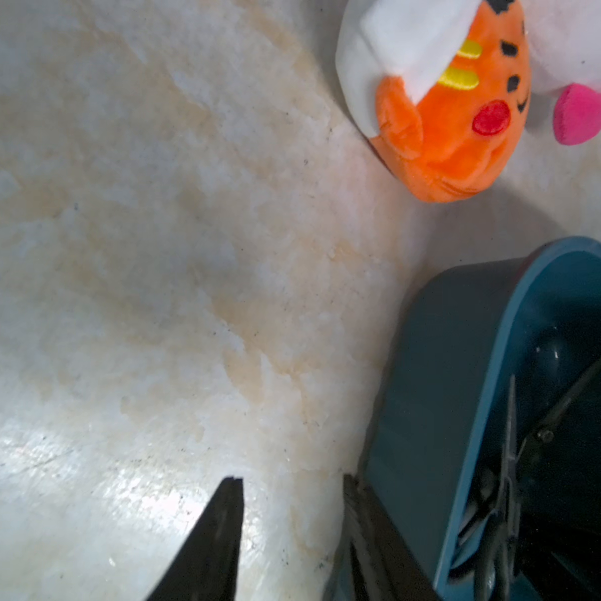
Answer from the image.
How far does the plush toy seen at (432, 59) sit from the gripper fingertips, in inches? Digits only. 5.3
